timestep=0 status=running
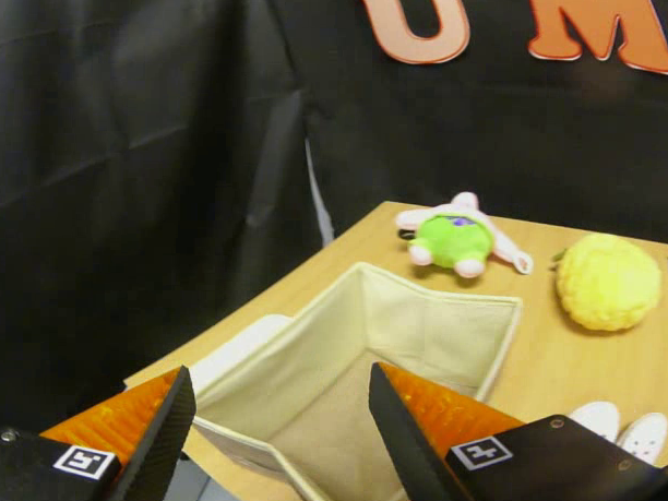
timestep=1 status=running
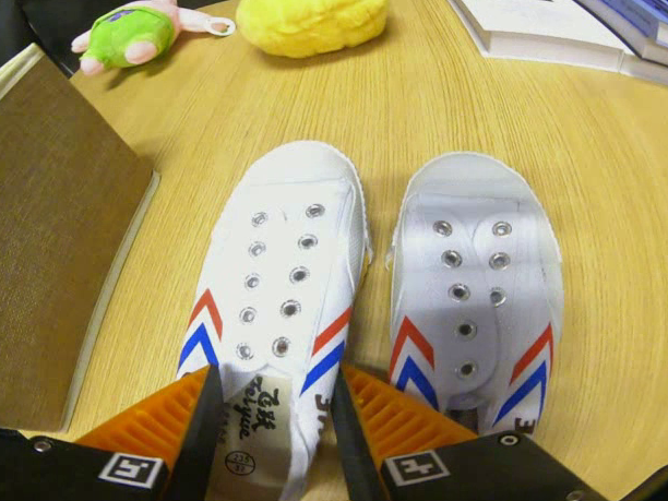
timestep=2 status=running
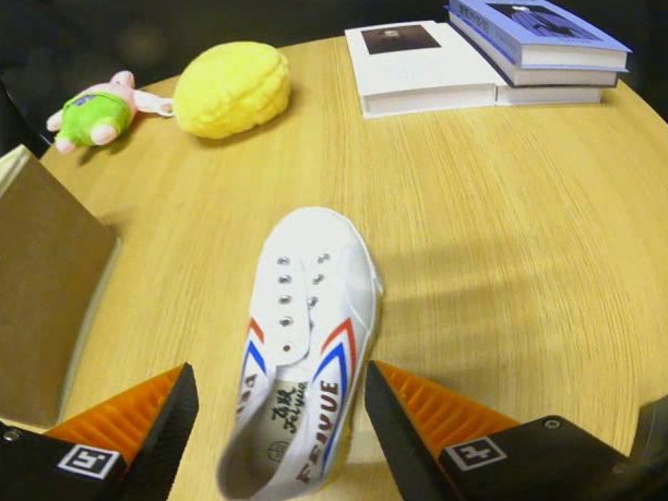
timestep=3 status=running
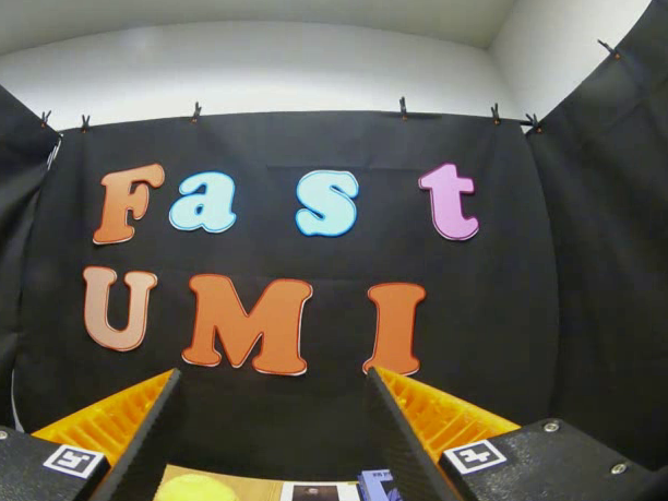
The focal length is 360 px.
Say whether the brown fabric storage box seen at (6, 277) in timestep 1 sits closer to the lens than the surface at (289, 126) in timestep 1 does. Yes
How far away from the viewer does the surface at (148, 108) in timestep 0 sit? 28.5 inches
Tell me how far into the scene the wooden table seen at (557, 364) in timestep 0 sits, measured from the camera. 15.2 inches
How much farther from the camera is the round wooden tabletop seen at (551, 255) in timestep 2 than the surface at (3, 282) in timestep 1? 4.3 inches
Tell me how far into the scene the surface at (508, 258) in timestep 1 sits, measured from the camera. 5.8 inches
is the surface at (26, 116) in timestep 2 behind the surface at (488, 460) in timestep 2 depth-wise Yes
